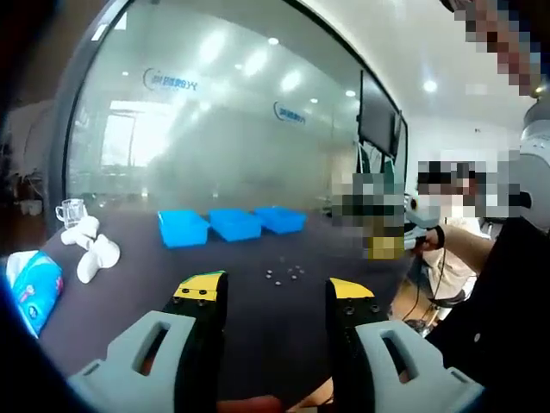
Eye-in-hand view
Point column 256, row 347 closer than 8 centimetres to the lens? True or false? false
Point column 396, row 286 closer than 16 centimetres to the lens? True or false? false
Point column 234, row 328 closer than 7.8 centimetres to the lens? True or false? false
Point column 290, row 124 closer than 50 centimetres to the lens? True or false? false
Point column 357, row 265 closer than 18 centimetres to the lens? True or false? false
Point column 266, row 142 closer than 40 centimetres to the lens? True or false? false
